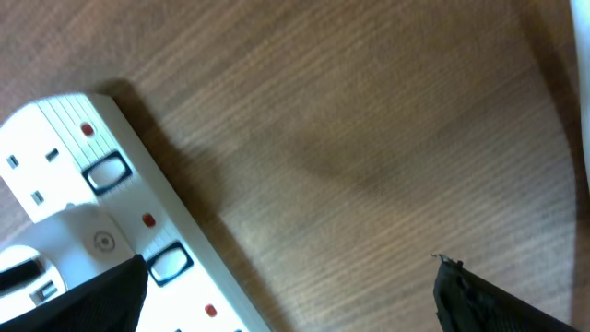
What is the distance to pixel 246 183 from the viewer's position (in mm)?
156

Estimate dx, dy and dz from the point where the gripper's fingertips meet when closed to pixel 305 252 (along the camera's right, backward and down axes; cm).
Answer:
(0.7, -6.0, 1.0)

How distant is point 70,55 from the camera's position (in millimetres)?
166

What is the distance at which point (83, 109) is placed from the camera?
0.14 meters

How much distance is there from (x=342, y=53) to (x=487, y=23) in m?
0.06

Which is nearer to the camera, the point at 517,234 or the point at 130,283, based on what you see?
the point at 130,283

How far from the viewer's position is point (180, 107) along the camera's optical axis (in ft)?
0.52

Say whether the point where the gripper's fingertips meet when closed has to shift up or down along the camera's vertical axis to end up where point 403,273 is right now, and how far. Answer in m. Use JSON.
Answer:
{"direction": "down", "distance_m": 0.019}

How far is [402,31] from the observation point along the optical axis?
5.22 inches

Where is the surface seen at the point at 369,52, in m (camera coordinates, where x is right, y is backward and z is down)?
(0.035, -0.137, -0.052)

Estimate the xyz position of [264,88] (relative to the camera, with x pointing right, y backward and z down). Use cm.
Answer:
(-1.4, -14.8, -3.8)

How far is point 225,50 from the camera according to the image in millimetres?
149

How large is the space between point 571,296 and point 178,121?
20.5 cm

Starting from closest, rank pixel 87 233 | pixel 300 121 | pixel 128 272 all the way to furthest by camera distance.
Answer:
pixel 128 272 → pixel 87 233 → pixel 300 121

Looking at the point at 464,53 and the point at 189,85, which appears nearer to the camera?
the point at 464,53

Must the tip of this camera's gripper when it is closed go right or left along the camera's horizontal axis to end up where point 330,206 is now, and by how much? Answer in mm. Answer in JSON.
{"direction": "right", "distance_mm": 19}

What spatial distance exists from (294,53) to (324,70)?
1.7 centimetres

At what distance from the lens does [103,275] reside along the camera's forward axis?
7.7cm

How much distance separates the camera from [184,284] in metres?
0.15

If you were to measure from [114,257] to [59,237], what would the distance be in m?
0.02

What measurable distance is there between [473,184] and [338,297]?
0.09 m

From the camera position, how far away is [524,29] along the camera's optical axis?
123 millimetres

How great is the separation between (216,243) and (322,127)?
85mm

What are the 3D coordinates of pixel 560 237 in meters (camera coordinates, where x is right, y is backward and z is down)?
(0.119, -0.132, 0.032)

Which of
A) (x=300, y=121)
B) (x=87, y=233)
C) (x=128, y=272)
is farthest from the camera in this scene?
(x=300, y=121)

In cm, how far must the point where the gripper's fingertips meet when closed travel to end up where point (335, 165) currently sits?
6.6
